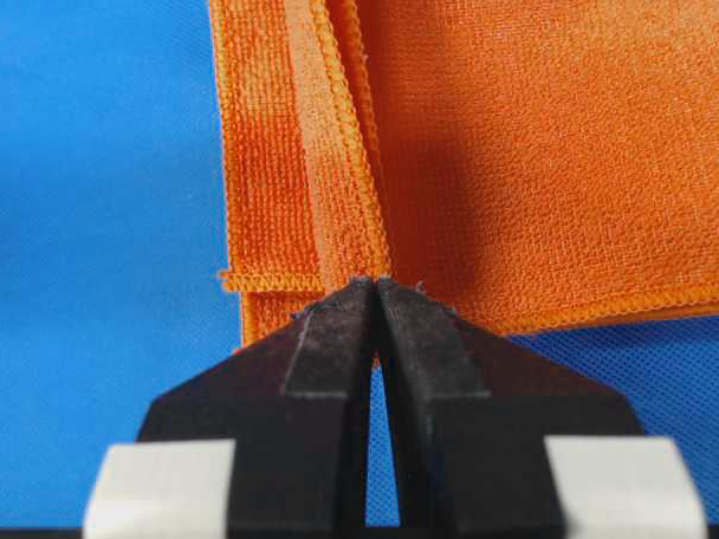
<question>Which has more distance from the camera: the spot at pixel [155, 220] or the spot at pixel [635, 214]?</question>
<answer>Between the spot at pixel [635, 214] and the spot at pixel [155, 220], the one lying at greater depth is the spot at pixel [155, 220].</answer>
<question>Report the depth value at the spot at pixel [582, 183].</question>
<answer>The photo places the spot at pixel [582, 183] at a depth of 18.8 centimeters.</answer>
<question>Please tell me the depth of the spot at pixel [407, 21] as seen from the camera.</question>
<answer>The depth of the spot at pixel [407, 21] is 19.7 centimeters.</answer>
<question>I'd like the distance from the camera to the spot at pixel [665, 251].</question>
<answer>In camera coordinates, the spot at pixel [665, 251] has a depth of 18.3 centimeters.</answer>
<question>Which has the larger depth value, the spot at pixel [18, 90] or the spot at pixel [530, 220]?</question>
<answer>Comparing the spot at pixel [18, 90] with the spot at pixel [530, 220], the object at greater depth is the spot at pixel [18, 90].</answer>
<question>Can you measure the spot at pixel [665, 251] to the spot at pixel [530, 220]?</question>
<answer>Between the spot at pixel [665, 251] and the spot at pixel [530, 220], the distance is 3.2 centimeters.</answer>
